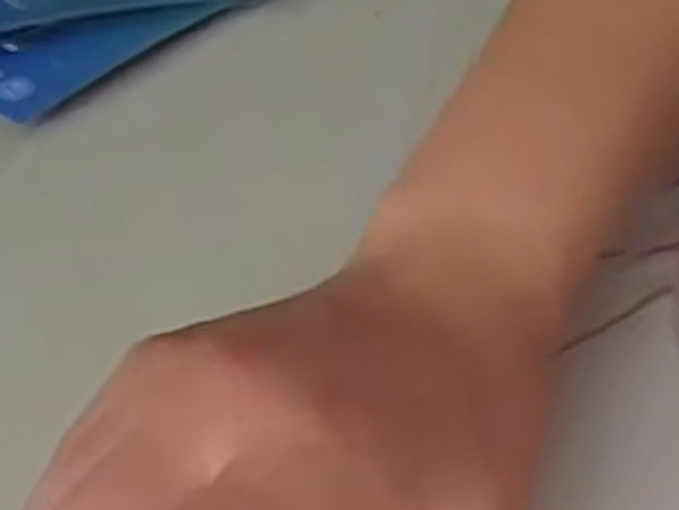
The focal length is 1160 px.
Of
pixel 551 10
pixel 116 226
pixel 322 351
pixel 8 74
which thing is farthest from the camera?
pixel 8 74

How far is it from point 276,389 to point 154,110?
7.91 inches

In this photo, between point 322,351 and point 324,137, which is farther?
point 324,137

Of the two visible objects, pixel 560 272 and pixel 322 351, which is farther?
pixel 560 272

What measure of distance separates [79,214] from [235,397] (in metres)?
0.160

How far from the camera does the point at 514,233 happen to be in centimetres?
25.8

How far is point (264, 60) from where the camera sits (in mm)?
409

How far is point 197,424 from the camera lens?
0.663 feet

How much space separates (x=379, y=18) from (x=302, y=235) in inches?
4.99

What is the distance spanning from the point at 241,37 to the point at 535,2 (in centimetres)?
14.4

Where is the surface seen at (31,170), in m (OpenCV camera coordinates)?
(-0.096, -0.026, 0.356)

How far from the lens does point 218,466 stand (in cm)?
19.5

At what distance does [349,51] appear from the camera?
0.425 meters

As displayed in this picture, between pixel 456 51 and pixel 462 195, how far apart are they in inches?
7.03

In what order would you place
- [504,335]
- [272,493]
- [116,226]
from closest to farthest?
[272,493] → [504,335] → [116,226]

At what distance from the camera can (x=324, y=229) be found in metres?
0.353

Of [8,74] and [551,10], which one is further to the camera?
[8,74]

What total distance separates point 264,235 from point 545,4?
10.9cm

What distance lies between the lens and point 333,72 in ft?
1.363

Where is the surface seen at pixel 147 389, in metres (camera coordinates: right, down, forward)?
(-0.036, 0.025, 0.217)

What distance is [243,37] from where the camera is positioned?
417 millimetres

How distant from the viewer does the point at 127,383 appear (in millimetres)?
222

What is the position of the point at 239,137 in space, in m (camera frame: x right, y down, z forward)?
(-0.033, -0.039, 0.382)
